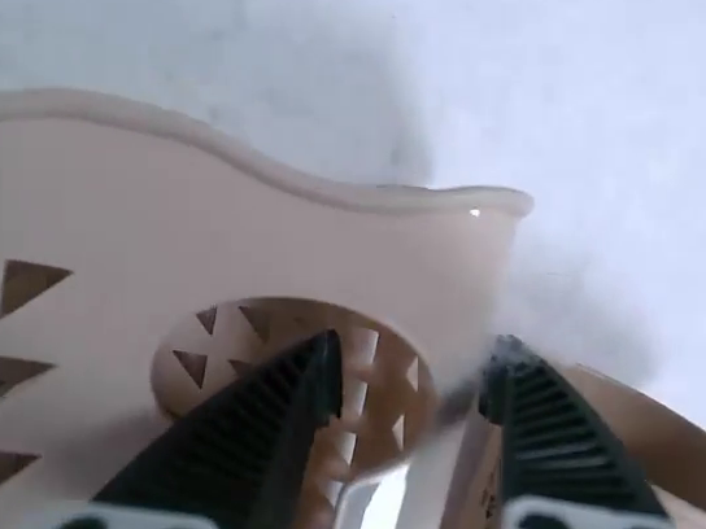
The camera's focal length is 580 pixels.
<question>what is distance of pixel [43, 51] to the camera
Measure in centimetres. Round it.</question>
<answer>16 centimetres</answer>
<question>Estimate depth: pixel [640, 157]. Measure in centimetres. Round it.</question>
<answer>18 centimetres</answer>
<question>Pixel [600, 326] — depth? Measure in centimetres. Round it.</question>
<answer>19 centimetres</answer>
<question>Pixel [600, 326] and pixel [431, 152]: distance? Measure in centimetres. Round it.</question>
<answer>8 centimetres</answer>
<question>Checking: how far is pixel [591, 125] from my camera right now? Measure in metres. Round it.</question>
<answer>0.18 metres</answer>
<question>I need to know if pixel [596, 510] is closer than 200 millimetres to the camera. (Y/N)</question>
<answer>Y</answer>
